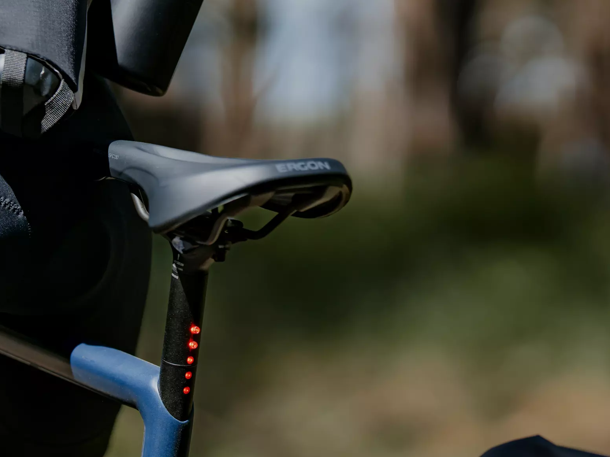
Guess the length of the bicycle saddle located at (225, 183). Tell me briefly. About 0.23 metres.
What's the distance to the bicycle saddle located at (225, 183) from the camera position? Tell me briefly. Somewhere near 1.59 metres.
